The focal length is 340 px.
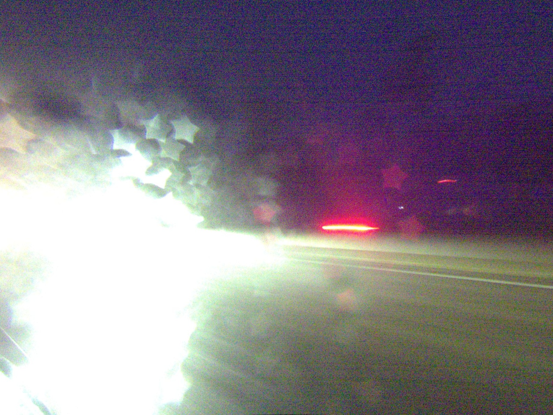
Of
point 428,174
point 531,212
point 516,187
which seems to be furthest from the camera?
point 428,174

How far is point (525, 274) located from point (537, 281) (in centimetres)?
29

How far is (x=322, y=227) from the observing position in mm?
12155

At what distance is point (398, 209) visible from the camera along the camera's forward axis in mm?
41562

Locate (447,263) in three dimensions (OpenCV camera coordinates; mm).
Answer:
(4523, 1450, 8976)

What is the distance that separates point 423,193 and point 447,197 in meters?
4.05

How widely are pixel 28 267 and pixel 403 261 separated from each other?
10.6 metres

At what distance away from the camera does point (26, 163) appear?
4.17 m

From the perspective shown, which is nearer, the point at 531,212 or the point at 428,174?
the point at 531,212

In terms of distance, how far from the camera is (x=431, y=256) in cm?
935

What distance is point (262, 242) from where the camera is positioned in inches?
548

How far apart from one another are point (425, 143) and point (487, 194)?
11506 mm

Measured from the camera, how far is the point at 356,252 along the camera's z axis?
1096cm

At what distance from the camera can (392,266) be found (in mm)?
9963

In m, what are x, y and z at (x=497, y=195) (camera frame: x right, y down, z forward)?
(21.93, -1.11, 33.42)

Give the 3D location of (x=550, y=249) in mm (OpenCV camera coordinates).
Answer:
(6248, 935, 7625)

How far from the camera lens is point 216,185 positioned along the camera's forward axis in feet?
220

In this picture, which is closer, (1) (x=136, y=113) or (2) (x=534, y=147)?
(1) (x=136, y=113)

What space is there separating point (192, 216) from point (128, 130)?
229 ft

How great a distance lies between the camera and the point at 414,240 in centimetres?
979

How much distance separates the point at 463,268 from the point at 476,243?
0.69 metres

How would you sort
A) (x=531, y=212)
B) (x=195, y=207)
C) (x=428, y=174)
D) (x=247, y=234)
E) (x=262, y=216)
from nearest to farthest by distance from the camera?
(x=247, y=234)
(x=531, y=212)
(x=428, y=174)
(x=262, y=216)
(x=195, y=207)

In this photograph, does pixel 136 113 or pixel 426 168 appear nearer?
pixel 136 113
